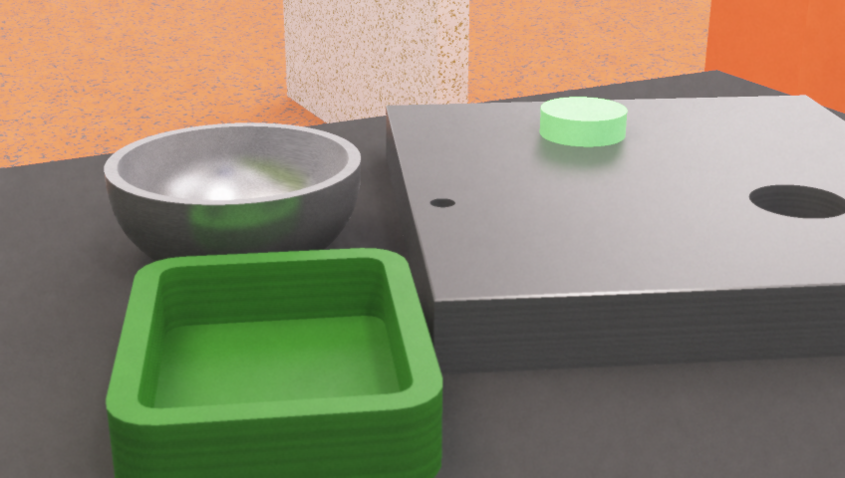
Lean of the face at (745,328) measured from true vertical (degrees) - 0°
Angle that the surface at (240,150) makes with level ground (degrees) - 82°
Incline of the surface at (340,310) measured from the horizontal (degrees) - 90°
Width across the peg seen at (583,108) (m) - 0.03 m
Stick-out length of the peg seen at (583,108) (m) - 0.01 m
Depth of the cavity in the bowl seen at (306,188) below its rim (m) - 0.03 m
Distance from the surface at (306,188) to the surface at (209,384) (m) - 0.08 m
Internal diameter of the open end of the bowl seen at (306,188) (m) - 0.08 m
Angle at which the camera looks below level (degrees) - 23°
